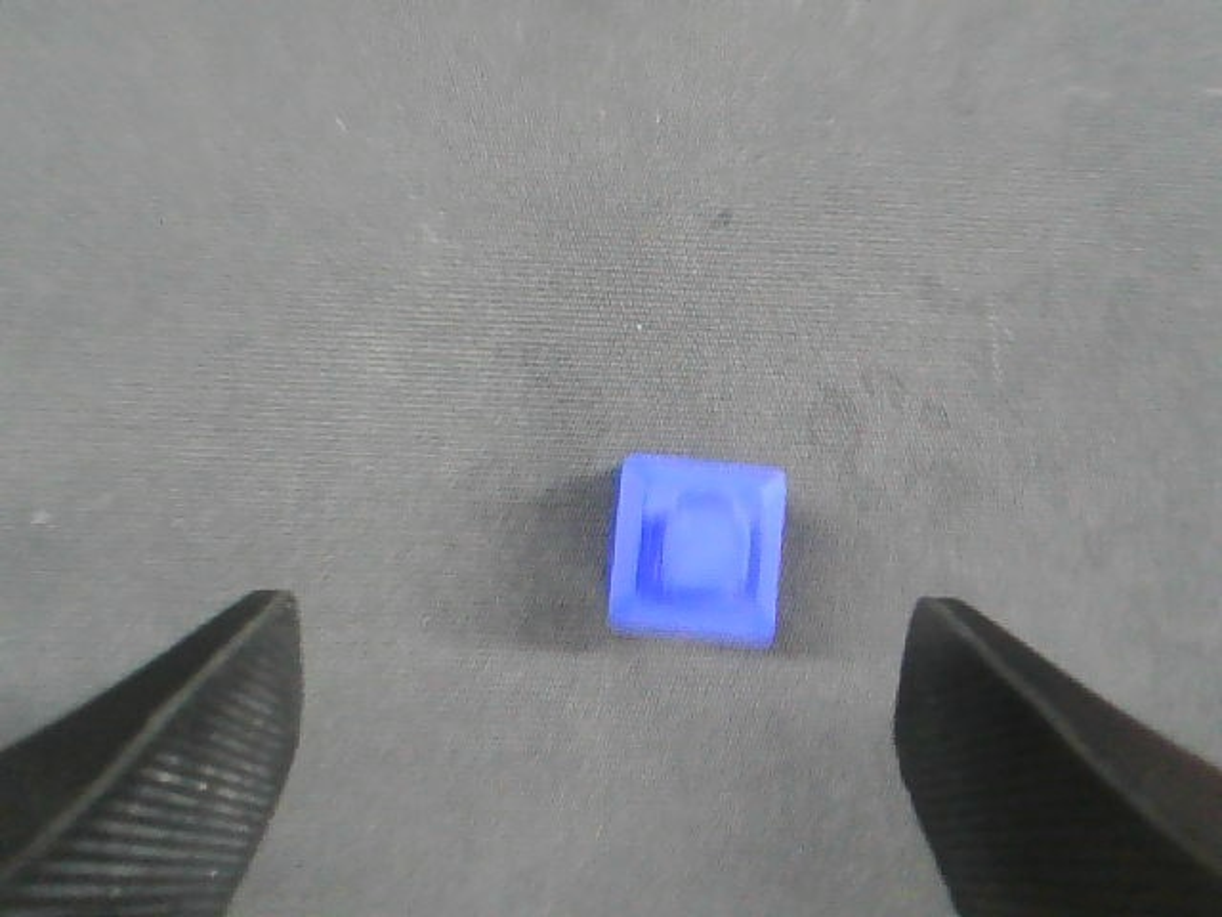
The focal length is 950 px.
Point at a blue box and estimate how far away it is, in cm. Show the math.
Pixel: (697, 524)
Opposite edges: (689, 636), (705, 461)
Apparent size = sqrt((705 - 689)**2 + (636 - 461)**2) = 176 px
Physical size ~ 4.8 cm
Depth = focal length * physical size / apparent size = 950 * 4.8 / 176 = 25.9 cm
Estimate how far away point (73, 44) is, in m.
0.345
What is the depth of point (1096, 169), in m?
0.344
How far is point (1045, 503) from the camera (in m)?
0.333
